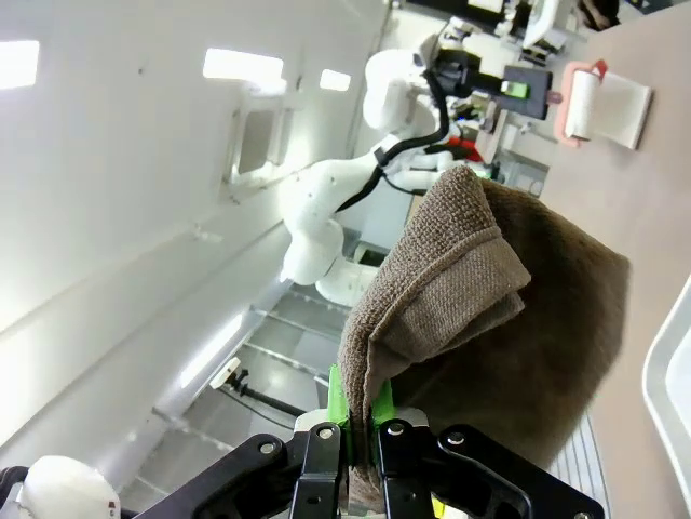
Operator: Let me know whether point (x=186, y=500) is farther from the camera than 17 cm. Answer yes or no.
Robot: No
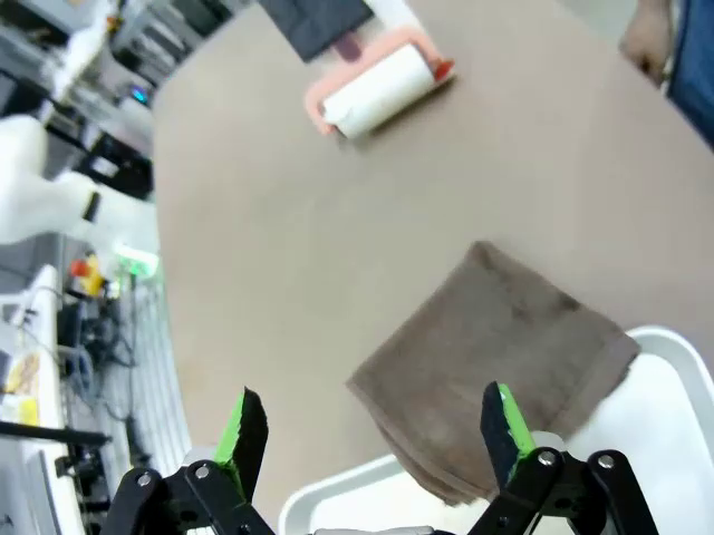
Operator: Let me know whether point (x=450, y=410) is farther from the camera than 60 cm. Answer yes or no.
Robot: No
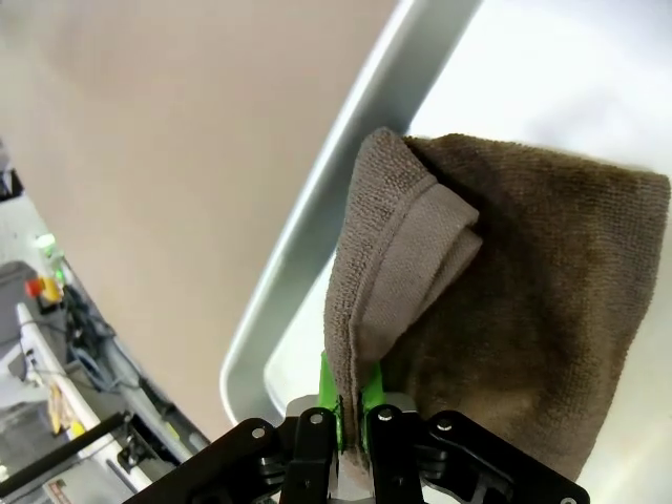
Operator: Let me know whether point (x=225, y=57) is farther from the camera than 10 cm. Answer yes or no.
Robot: Yes
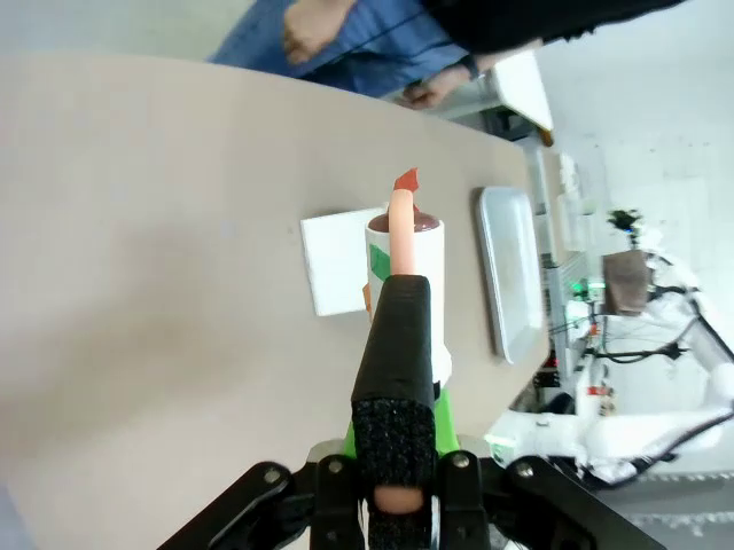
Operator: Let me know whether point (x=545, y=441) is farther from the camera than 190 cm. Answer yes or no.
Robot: No
